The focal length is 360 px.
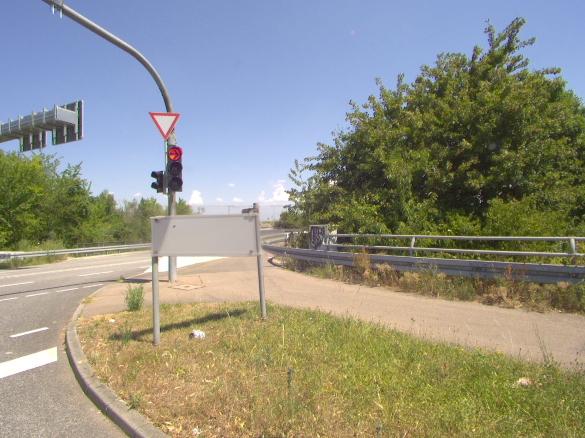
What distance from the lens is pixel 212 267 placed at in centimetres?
1326

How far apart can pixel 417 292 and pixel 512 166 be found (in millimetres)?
4113

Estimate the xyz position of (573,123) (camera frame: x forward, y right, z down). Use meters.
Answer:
(10.80, 7.96, -2.61)

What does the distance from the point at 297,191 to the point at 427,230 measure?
462 inches

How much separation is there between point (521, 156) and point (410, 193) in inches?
95.4

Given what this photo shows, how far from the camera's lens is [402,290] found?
24.2 ft

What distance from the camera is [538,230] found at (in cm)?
748

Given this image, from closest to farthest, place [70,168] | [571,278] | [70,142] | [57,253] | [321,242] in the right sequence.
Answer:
[571,278], [321,242], [70,142], [57,253], [70,168]

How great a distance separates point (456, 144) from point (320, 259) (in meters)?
5.11

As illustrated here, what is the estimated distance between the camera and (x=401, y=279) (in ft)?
26.0

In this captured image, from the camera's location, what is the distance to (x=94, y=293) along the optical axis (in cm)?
821

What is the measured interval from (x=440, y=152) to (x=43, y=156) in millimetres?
34660

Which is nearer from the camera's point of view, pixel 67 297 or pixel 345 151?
pixel 67 297

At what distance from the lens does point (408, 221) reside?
29.7 ft

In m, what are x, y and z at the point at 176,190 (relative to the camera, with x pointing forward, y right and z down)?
(9.26, -3.04, -0.71)

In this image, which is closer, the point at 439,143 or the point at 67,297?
the point at 67,297

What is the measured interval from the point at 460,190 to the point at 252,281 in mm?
7026

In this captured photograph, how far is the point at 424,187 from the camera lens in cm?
1136

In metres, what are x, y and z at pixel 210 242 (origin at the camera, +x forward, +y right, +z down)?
(4.54, -1.06, 0.29)

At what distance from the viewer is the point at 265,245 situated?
510 centimetres

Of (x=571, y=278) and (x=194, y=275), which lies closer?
(x=571, y=278)

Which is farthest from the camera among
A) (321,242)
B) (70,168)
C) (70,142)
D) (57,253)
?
(70,168)

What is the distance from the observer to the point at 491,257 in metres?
7.99
